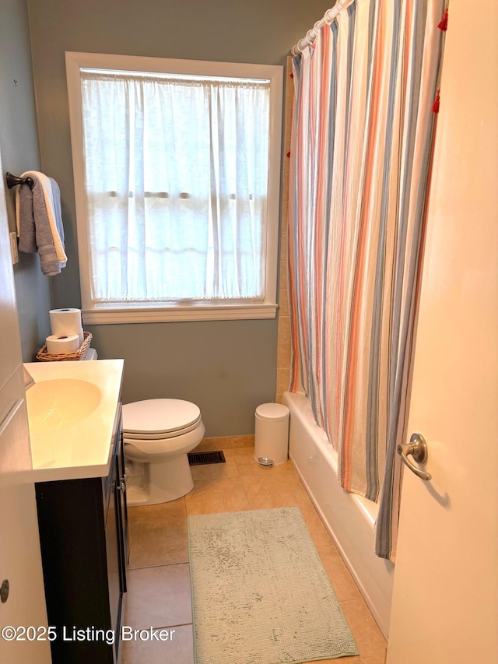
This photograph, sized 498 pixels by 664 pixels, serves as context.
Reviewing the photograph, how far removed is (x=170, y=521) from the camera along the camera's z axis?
2.34 metres

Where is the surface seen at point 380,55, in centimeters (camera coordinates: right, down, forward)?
(43, -90, 159)

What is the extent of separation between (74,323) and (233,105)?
4.71ft

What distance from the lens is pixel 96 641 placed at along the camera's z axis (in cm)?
117

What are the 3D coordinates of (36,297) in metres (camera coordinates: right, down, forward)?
(-0.98, -0.16, 2.25)

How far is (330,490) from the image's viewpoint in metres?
2.21

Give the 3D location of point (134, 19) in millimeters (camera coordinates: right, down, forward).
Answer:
(-573, -1557, 2432)

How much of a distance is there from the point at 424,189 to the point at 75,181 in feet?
6.17

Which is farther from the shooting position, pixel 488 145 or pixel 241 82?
pixel 241 82

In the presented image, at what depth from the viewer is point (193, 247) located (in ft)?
9.04

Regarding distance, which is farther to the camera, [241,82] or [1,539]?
[241,82]

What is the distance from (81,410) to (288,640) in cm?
107

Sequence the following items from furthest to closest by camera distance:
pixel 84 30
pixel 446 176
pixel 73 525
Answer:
pixel 84 30 → pixel 73 525 → pixel 446 176

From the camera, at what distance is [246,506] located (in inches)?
97.1

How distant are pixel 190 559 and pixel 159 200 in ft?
5.91

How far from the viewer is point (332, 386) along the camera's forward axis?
7.14 feet

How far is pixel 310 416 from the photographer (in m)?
2.65

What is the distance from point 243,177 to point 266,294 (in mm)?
684

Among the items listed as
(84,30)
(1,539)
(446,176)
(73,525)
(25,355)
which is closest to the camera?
(1,539)

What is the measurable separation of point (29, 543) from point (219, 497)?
175cm

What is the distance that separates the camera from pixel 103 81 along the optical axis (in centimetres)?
247

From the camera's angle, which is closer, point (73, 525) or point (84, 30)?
point (73, 525)

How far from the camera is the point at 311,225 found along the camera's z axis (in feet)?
7.85
